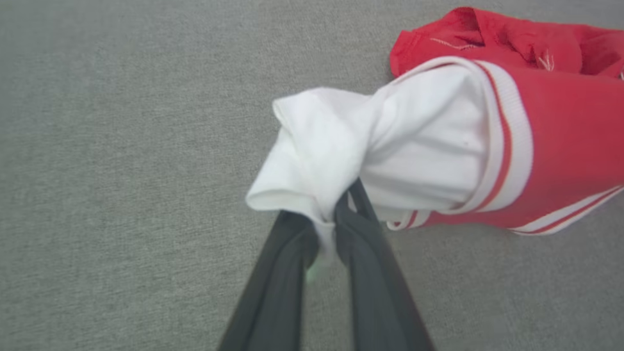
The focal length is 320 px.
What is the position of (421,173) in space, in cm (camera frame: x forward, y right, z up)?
(10.5, 3.8, 0.1)

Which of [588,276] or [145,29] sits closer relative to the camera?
[588,276]

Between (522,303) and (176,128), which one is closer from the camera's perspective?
(522,303)

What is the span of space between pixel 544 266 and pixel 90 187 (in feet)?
1.018

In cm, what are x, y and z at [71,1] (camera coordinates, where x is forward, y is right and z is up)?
(31.6, -24.7, 17.8)

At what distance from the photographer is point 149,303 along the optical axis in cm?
19.3

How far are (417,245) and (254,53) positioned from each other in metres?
0.205

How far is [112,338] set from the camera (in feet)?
0.613

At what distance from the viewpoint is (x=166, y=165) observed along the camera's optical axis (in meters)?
0.225

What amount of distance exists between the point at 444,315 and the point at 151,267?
18.0 centimetres

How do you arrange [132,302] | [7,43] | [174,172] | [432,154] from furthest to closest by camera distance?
[7,43] > [174,172] > [132,302] > [432,154]

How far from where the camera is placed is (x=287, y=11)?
11.75 inches

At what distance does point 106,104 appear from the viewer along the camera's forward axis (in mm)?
248

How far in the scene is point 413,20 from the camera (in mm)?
289

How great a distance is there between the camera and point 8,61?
0.275m

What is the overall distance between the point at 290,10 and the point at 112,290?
27.0 centimetres

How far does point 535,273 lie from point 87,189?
30.5cm

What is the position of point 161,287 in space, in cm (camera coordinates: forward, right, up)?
(19.6, -8.9, -6.6)

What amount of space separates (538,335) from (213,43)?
1.083 feet

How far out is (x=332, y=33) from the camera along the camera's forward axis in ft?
0.923

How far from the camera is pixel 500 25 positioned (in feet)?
0.810

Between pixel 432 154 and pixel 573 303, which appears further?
pixel 573 303

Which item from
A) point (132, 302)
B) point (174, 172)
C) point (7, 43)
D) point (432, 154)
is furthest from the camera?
point (7, 43)
